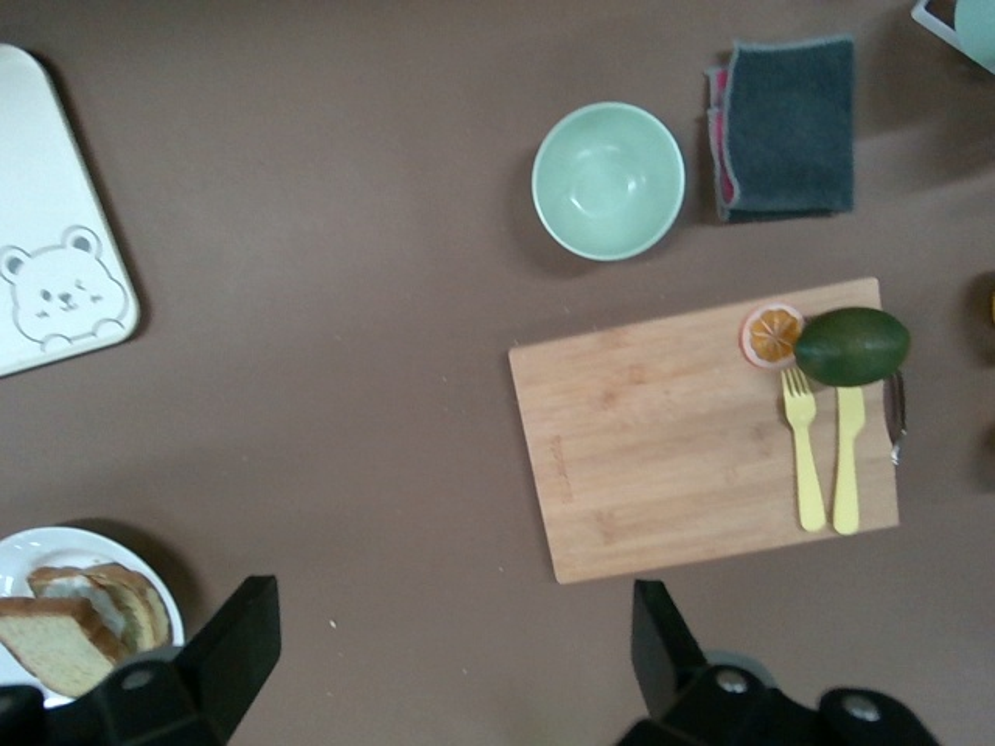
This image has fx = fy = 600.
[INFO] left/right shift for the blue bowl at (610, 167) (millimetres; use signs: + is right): +107
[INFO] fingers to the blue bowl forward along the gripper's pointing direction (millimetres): 370
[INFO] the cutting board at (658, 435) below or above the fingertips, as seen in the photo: above
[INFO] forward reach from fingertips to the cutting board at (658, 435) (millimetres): 387
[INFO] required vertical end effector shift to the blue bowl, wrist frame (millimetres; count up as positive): +195
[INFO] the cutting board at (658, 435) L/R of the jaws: right
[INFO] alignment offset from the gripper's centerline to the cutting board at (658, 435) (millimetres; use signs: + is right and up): +159, -41
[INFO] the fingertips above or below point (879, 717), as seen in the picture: above
